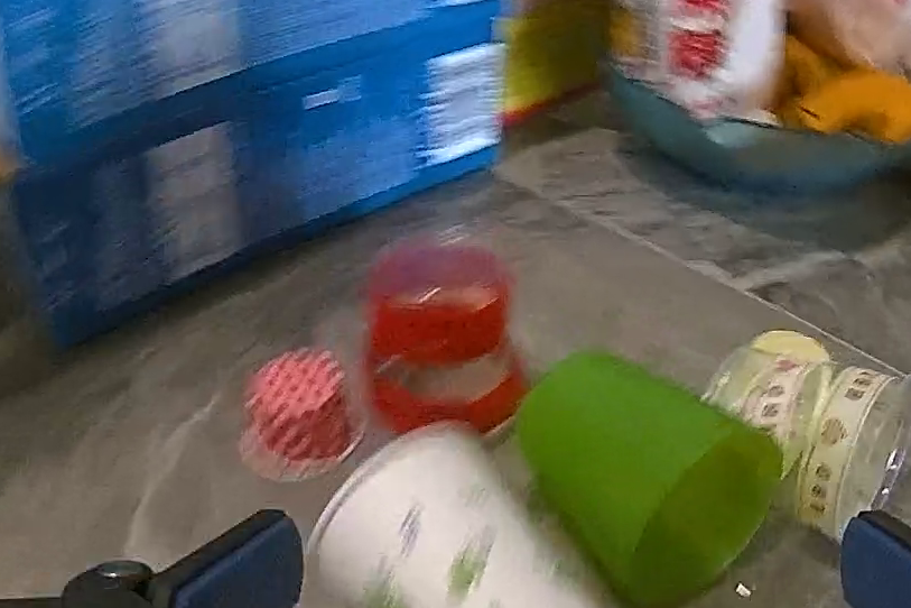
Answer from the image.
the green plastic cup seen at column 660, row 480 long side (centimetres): 9.8
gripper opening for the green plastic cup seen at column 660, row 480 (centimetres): 6.6
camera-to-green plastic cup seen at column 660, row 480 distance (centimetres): 26.3
